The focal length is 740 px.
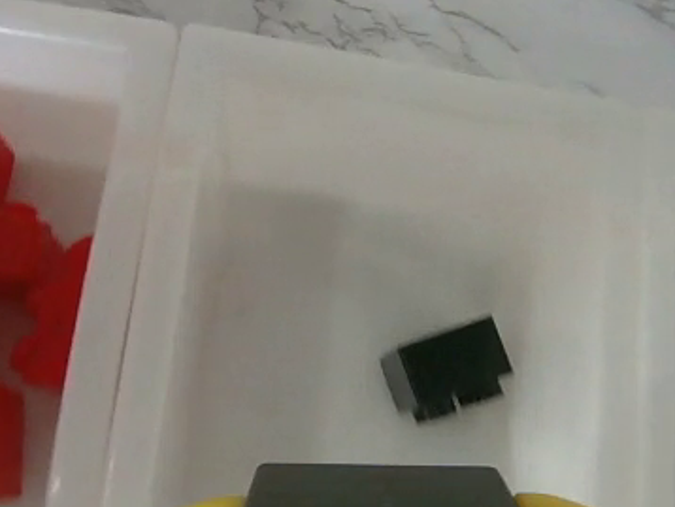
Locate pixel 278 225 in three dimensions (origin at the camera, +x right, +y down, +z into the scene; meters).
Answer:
(-0.020, -0.009, 0.256)

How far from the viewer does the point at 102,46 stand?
0.185 meters

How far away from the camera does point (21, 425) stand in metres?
0.225

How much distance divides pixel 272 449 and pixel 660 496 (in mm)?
119

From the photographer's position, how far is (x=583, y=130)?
194 mm

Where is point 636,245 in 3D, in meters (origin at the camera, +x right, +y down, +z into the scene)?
(0.076, -0.002, 0.185)

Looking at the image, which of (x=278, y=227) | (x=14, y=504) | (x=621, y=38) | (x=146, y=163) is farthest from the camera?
(x=621, y=38)

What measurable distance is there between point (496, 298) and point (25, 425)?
159 mm

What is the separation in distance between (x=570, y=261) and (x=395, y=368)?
0.065m

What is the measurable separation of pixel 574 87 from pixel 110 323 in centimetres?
20.4

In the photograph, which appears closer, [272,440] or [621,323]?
[621,323]

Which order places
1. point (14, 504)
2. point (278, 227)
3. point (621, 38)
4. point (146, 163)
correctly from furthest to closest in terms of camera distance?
point (621, 38) > point (278, 227) > point (14, 504) > point (146, 163)

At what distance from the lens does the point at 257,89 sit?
0.627ft

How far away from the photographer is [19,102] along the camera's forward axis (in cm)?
21.5

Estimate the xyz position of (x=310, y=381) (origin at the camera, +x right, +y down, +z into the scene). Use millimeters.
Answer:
(-9, 43, 243)

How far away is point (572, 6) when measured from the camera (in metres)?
0.298

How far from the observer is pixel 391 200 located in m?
0.254

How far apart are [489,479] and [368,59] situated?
0.128 metres

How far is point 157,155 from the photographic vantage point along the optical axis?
0.584 feet

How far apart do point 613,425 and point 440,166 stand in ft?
0.295

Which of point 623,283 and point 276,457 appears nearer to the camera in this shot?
point 623,283

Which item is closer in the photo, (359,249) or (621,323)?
(621,323)

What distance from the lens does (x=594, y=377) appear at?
7.00 inches
